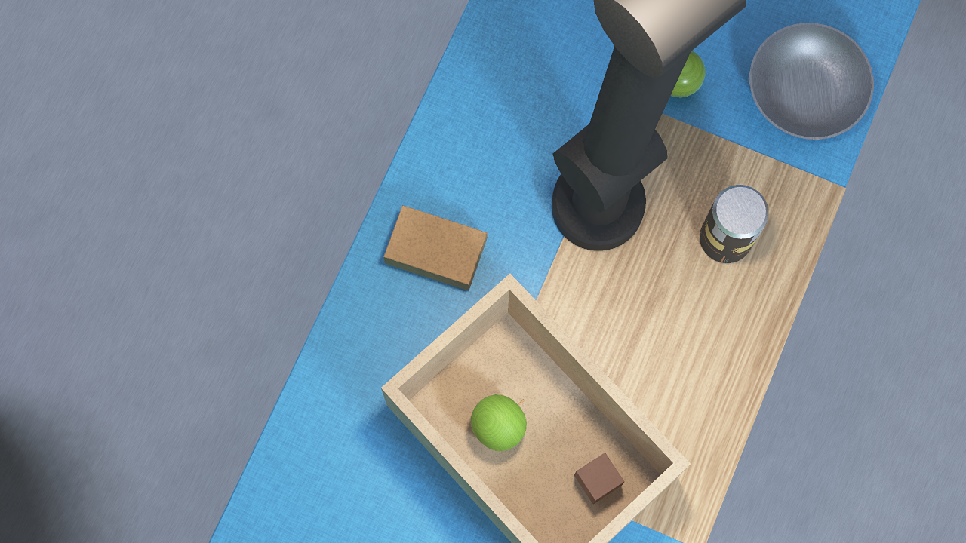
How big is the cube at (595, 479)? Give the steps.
True size: about 4.5 cm
Edges: (582, 489), (615, 467)
Size in the image = sqrt((615 - 582)^2 + (489 - 467)^2) = 40 px
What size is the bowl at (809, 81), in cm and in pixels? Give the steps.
True size: about 15.4 cm
Edges: (749, 81), (873, 81)
Size in the image = 873 - 749 = 124 px
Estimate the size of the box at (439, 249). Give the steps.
True size: about 11.1 cm
Edges: (392, 233), (478, 262)
Size in the image = sqrt((478 - 392)^2 + (262 - 233)^2) = 91 px
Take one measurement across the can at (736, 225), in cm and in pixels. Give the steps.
True size: about 6.3 cm
Edges: (709, 212), (758, 236)
Size in the image = sqrt((758 - 709)^2 + (236 - 212)^2) = 55 px
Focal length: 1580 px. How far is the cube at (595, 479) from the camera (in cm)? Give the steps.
Depth = focal length * true size / size in the image = 1580 * 4.5 / 40 = 177.8 cm
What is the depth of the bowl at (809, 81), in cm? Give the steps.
Depth = focal length * true size / size in the image = 1580 * 15.4 / 124 = 196.2 cm
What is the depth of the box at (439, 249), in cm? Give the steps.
Depth = focal length * true size / size in the image = 1580 * 11.1 / 91 = 192.7 cm
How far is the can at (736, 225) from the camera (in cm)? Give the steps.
Depth = focal length * true size / size in the image = 1580 * 6.3 / 55 = 181.0 cm
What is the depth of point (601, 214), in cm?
189.7
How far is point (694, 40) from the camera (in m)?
1.325
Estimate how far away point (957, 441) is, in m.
2.740
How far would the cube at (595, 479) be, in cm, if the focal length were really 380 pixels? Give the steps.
Depth = focal length * true size / size in the image = 380 * 4.5 / 40 = 42.8 cm
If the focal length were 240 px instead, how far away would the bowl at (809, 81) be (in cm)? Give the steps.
Depth = focal length * true size / size in the image = 240 * 15.4 / 124 = 29.8 cm
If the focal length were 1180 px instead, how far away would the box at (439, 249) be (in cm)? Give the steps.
Depth = focal length * true size / size in the image = 1180 * 11.1 / 91 = 143.9 cm
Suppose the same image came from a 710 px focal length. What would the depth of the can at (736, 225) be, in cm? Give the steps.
Depth = focal length * true size / size in the image = 710 * 6.3 / 55 = 81.3 cm
